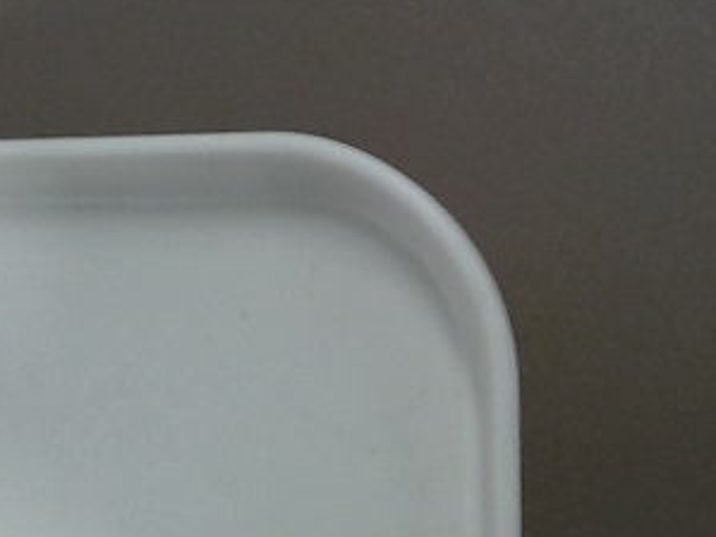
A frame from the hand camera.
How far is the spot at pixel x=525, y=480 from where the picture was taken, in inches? approximately 8.7 in
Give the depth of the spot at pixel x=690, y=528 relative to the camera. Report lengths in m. approximately 0.214 m
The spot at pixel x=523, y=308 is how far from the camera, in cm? approximately 22.1 cm
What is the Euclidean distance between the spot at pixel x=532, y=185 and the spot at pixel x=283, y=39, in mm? approximately 62 mm
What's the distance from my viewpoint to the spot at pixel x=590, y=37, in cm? approximately 21.7 cm
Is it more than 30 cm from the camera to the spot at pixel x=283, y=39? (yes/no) no
